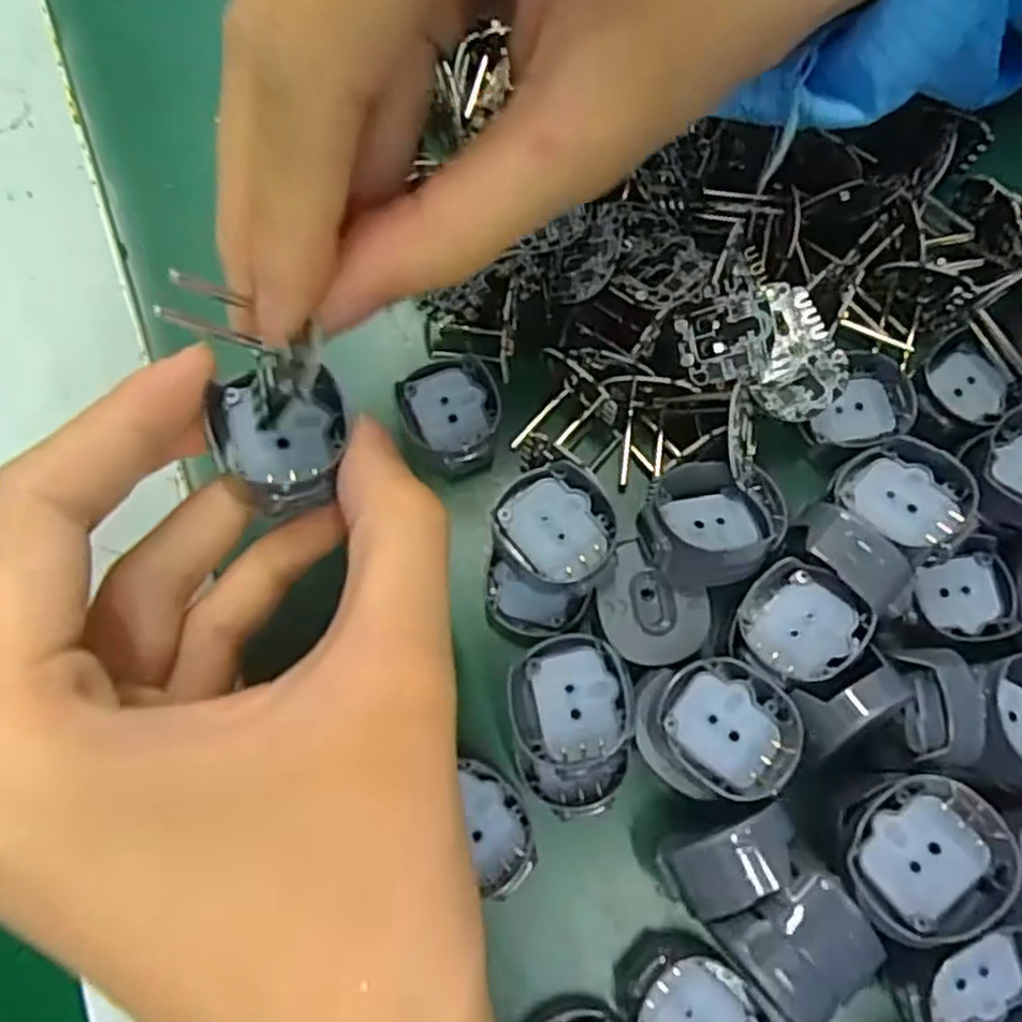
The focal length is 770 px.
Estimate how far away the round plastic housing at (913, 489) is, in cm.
17.8
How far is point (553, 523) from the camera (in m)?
0.17
